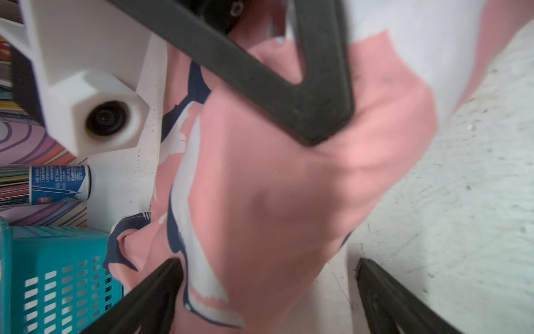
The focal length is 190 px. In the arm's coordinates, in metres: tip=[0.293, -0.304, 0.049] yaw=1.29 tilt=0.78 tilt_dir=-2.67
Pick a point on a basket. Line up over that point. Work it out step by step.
Basket: pixel (58, 289)
Going straight down, the gripper lands at: (298, 247)
Error right in the image ≈ -0.263 m
Error up in the image ≈ -0.072 m
Image right, in the arm's axes = (cos(yaw), sin(yaw)) = (cos(1.29), sin(1.29)) = (0.277, 0.961)
Image up, in the arm's axes = (-sin(yaw), cos(yaw)) = (-0.961, 0.277)
Move = error right * image right + error up * image up = -0.263 * (0.277, 0.961) + (-0.072) * (-0.961, 0.277) = (-0.004, -0.273) m
Goal = tip + move = (0.293, -0.304) + (-0.004, -0.273) = (0.289, -0.577) m
Length of the move = sqrt((-0.004)^2 + (-0.273)^2) = 0.273 m
Lined up before the move (within 0.02 m)? 0.273 >= 0.02, so no
